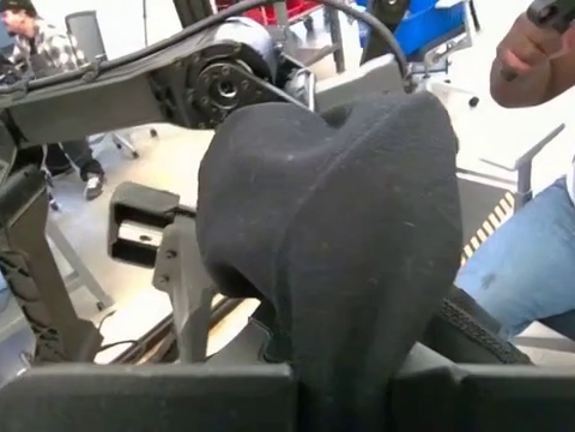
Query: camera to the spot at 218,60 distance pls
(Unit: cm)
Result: 24.3 cm from the camera.
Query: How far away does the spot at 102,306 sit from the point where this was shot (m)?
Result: Roughly 1.984 m.
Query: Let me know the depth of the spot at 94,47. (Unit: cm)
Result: About 309.8 cm from the camera.
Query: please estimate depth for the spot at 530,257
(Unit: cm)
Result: About 85.8 cm from the camera.
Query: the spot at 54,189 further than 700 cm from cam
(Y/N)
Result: N
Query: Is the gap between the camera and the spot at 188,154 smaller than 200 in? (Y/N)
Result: Y
